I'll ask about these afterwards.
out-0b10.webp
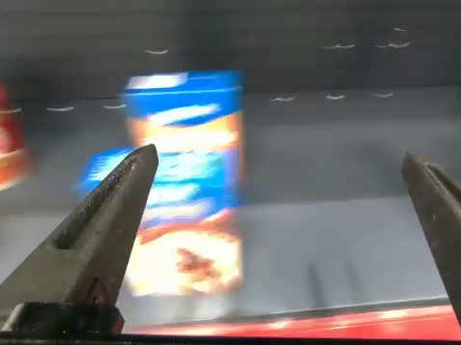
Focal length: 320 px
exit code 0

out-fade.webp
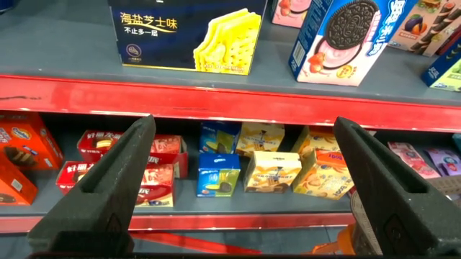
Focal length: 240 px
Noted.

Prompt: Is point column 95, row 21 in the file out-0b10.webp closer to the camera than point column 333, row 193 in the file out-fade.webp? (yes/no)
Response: yes

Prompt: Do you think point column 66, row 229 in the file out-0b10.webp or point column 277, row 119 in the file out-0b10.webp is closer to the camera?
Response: point column 66, row 229 in the file out-0b10.webp

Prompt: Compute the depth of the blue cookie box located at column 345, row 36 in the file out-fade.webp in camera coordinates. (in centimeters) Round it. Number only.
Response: 26

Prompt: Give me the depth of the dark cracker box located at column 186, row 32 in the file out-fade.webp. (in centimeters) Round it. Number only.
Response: 24

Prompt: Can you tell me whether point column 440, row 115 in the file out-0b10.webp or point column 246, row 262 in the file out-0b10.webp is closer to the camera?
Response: point column 246, row 262 in the file out-0b10.webp

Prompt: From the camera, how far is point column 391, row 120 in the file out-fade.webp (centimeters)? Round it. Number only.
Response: 31

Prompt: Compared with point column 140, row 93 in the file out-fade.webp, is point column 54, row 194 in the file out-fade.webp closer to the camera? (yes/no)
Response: no

